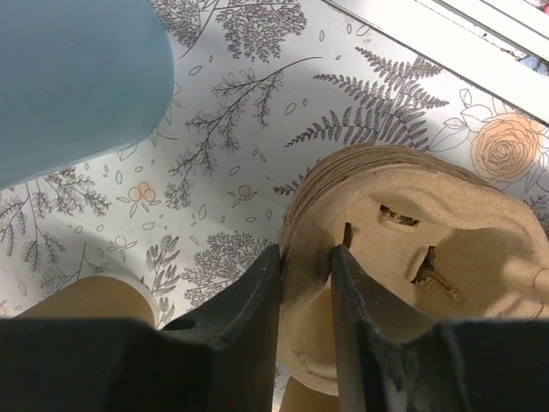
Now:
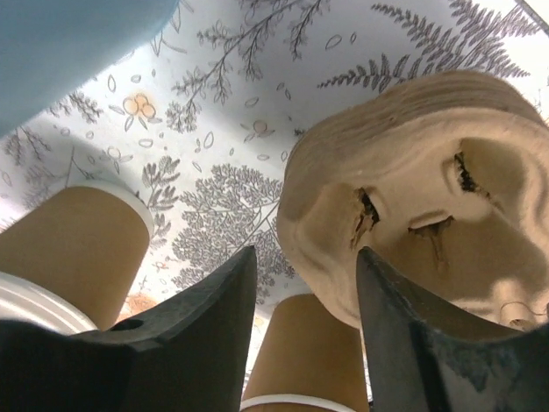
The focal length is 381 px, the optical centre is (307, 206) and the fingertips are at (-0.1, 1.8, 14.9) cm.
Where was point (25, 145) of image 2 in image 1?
[43, 250]
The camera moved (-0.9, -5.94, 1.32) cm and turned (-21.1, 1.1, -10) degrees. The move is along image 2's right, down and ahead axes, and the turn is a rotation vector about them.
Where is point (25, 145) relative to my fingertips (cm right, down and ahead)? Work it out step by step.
Same point in image 1: (43, 250)
Lens distortion: small
Without the rotation = (43, 250) rotated by (21.1, -1.1, 10) degrees = (27, 56)
Parallax in y = 56 − 145 = -89 px
Pixels from centre = 56 − 206 = -150 px
Depth = (focal length × move down − pixels from centre × move ahead) / parallax = (381 × (-5.94) − (-150) × 1.32) / (-89) = (-2263.14 − (-198)) / (-89) = -2065.14 / (-89) = 23.2 cm
Right of the camera ≈ -17.5 cm
Down from the camera ≈ -3.8 cm
Offset = (right, down, depth) − fingertips = (-17.5, -3.8, 23.2) − (-0.1, 1.8, 14.9) = (-17.4, -5.6, 8.3) cm
Between the fingers? no
